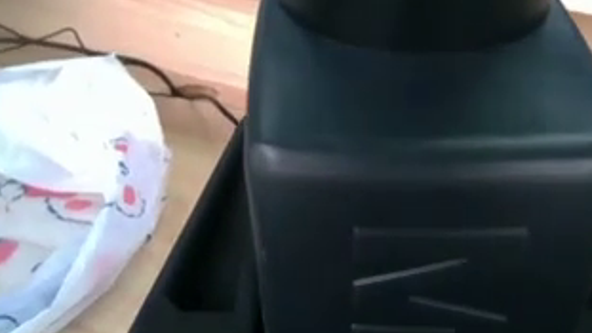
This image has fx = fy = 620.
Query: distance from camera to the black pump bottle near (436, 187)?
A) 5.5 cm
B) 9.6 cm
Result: A) 5.5 cm
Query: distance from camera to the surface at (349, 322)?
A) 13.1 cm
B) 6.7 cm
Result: B) 6.7 cm
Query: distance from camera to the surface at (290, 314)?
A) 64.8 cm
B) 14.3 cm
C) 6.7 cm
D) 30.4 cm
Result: C) 6.7 cm
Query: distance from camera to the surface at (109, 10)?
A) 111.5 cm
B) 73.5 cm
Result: B) 73.5 cm
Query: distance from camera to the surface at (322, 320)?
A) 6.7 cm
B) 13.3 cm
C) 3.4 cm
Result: A) 6.7 cm
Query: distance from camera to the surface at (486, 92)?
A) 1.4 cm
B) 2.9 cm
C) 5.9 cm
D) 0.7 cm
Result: C) 5.9 cm
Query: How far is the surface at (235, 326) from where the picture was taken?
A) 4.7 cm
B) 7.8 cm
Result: B) 7.8 cm
